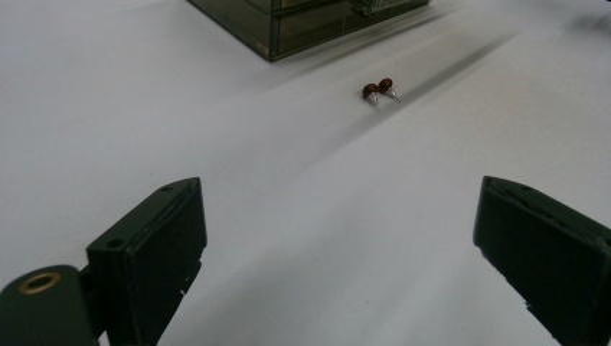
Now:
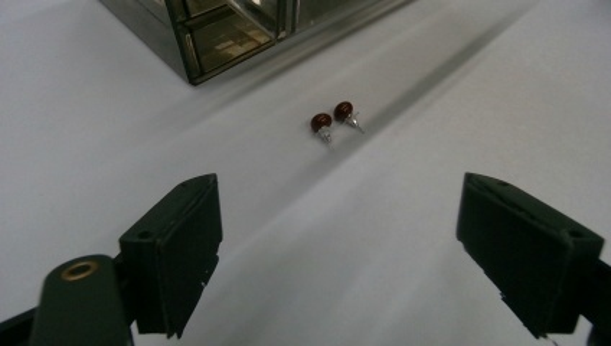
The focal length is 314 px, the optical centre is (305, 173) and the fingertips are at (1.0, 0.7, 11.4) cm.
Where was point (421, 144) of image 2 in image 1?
[443, 113]
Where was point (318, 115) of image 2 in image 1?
[369, 85]
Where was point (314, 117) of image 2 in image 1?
[366, 86]
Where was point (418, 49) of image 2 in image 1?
[435, 53]
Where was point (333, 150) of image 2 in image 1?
[379, 110]
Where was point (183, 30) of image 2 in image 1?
[275, 17]
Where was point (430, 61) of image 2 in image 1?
[444, 61]
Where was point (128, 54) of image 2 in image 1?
[216, 38]
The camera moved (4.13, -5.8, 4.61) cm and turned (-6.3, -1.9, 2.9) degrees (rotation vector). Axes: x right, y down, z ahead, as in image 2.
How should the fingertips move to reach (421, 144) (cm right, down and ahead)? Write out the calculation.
In image 1: (443, 113)
Lens distortion: small
Without the rotation = (443, 113) rotated by (6.3, 1.9, -2.9) degrees = (456, 67)
Disparity in y = 67 - 144 = -77 px
Pixels from centre = 67 - 173 = -106 px
Depth = (focal length × move down - pixels from centre × move ahead) / disparity = (314 × (-5.8) - (-106) × 4.61) / (-77) = (-1821.2 - (-488.66)) / (-77) = -1332.54 / (-77) = 17.3 cm
Right of the camera = (x - centre x) × depth / focal length = (421 - 305) × 17.3 / 314 = 6.4 cm
Down from the camera = (y - centre y) × depth / focal length = (144 - 173) × 17.3 / 314 = -1.6 cm
Offset = (right, down, depth) - fingertips = (6.4, -1.6, 17.3) - (1.0, 0.7, 11.4) = (5.4, -2.3, 5.9) cm
Between the fingers? no
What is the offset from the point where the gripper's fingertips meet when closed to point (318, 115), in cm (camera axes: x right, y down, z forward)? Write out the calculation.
In image 1: (369, 85)
Lens distortion: small
Without the rotation = (369, 85) rotated by (6.3, 1.9, -2.9) degrees = (377, 42)
Disparity in y = 42 - 115 = -73 px
Pixels from centre = 42 - 173 = -131 px
Depth = (focal length × move down - pixels from centre × move ahead) / disparity = (314 × (-5.8) - (-131) × 4.61) / (-73) = (-1821.2 - (-603.91)) / (-73) = -1217.29 / (-73) = 16.7 cm
Right of the camera = (x - centre x) × depth / focal length = (318 - 305) × 16.7 / 314 = 0.7 cm
Down from the camera = (y - centre y) × depth / focal length = (115 - 173) × 16.7 / 314 = -3.1 cm
Offset = (right, down, depth) - fingertips = (0.7, -3.1, 16.7) - (1.0, 0.7, 11.4) = (-0.3, -3.8, 5.3) cm
Between the fingers? no
